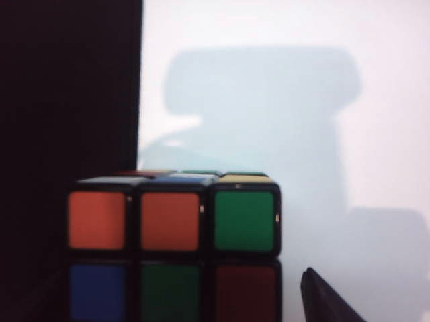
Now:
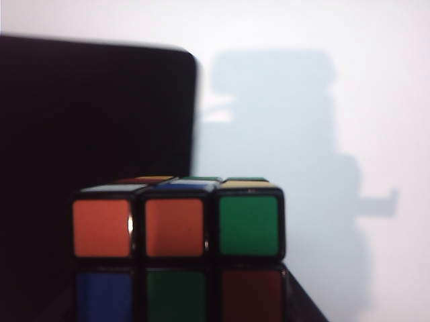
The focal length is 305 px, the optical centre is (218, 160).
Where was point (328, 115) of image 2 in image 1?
[340, 48]
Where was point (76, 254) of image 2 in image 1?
on the gripper
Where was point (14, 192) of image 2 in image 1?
out of view
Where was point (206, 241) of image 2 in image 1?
moved
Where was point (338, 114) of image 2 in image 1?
[358, 44]
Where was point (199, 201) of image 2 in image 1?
moved
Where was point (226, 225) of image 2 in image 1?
moved
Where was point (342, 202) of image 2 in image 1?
[376, 195]
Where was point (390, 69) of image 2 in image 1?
out of view
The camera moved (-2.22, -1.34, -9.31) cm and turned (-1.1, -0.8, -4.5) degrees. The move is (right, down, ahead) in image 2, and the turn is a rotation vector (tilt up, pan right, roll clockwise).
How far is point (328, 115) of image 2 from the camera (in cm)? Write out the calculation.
Match in image 1: (340, 48)
Lens distortion: small
Corrected for the turn = (340, 48) rotated by (1.1, 0.8, 4.5) degrees = (355, 51)
Parallax in y = 51 - 115 = -64 px
Pixels from centre = 51 - 160 = -109 px
Depth = (focal length * move down - pixels from centre * move ahead) / parallax = (305 * (-1.34) - (-109) * (-9.31)) / (-64) = (-408.7 - 1014.79) / (-64) = -1423.49 / (-64) = 22.2 cm
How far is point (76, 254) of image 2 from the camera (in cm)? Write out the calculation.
Match in image 1: it moves with the camera, so can't triangulate
Estimated depth ~ 8.3 cm
